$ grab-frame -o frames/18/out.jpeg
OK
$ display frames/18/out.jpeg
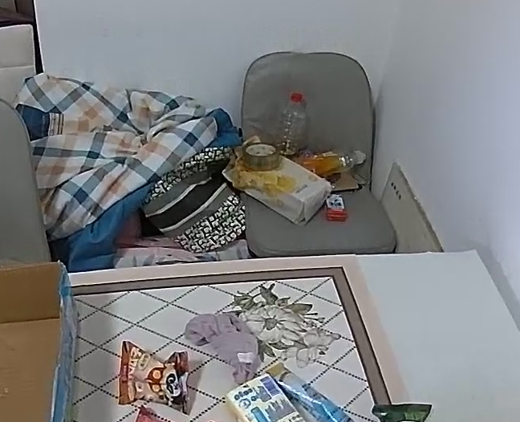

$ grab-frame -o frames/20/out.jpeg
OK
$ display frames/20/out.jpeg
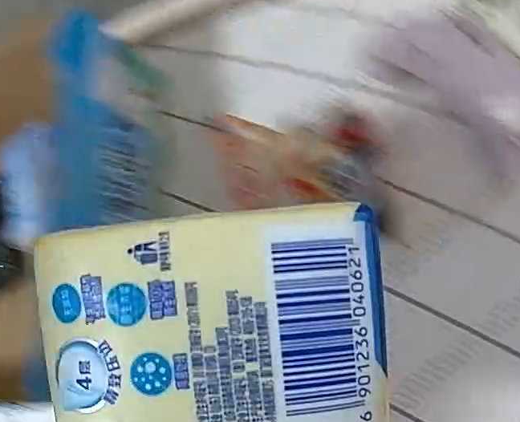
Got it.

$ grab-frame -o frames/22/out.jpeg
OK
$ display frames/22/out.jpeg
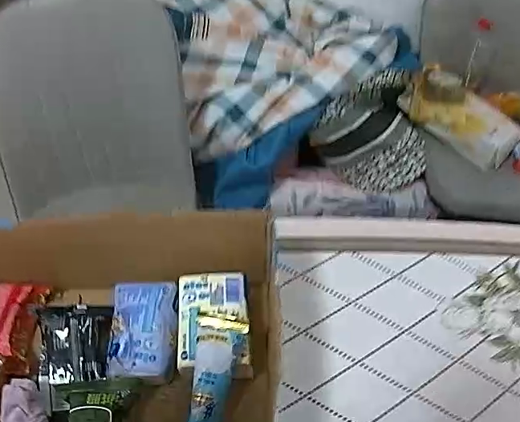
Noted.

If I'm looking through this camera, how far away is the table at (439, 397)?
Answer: I'd estimate 16.5 inches.
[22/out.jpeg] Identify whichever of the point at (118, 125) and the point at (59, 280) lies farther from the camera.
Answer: The point at (118, 125) lies farther out.
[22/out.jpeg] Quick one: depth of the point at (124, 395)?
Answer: 15.1 inches from the camera.
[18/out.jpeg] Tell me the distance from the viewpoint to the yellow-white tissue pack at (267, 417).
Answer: Looks like 20.7 inches.
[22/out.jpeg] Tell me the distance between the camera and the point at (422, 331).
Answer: Around 18.3 inches.
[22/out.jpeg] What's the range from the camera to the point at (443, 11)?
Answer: I'd estimate 40.8 inches.
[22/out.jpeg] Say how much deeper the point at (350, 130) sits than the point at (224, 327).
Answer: The point at (350, 130) sits 24.4 inches further back.
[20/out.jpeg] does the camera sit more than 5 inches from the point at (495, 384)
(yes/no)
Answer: yes
